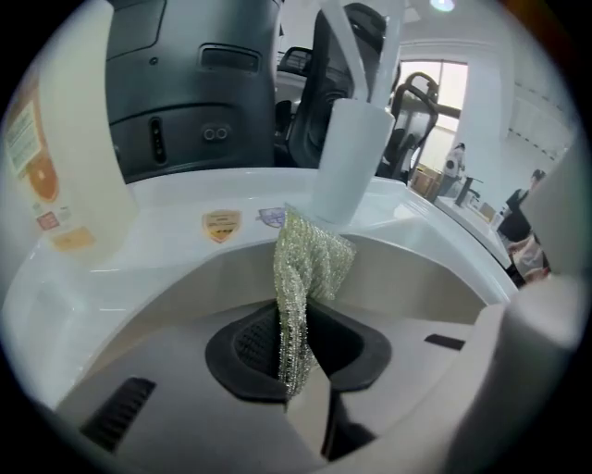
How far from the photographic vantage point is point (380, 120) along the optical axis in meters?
0.086

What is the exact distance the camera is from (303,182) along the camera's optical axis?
0.576 feet

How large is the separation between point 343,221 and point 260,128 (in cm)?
29.8

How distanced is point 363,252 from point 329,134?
0.116 metres

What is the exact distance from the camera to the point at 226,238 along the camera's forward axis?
0.364 ft

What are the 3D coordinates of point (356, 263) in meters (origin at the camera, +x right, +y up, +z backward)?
(0.064, -0.031, -0.134)

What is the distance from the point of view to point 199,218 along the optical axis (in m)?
0.118

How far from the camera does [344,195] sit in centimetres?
13.1

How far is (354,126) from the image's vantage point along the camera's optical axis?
91mm

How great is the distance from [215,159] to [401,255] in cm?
35.9

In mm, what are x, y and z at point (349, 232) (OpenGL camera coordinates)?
(56, 0, -136)

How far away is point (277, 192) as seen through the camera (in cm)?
16.2

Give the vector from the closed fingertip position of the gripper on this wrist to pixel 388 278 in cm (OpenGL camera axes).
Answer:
(9.6, 0.4, -2.1)

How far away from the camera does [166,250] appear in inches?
3.60

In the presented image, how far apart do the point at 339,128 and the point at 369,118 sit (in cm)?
2.7

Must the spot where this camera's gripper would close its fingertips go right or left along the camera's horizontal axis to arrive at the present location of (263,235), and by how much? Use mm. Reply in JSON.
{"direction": "left", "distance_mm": 35}

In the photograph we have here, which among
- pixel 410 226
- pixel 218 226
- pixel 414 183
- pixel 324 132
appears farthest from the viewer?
pixel 414 183

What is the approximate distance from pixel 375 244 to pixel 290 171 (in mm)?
134

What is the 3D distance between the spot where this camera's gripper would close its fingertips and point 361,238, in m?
0.080

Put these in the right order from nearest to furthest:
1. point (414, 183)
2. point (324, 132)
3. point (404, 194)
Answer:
point (404, 194), point (324, 132), point (414, 183)

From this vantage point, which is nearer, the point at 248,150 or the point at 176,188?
the point at 176,188

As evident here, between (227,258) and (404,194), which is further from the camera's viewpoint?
(404,194)

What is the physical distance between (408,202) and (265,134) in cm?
36.3

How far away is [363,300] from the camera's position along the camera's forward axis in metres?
0.136

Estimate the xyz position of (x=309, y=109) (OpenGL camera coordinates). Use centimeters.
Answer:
(5.6, 43.9, -39.7)

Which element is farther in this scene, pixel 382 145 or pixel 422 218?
pixel 422 218

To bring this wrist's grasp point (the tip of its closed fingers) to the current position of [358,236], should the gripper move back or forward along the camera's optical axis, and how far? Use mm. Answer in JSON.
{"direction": "forward", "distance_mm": 22}
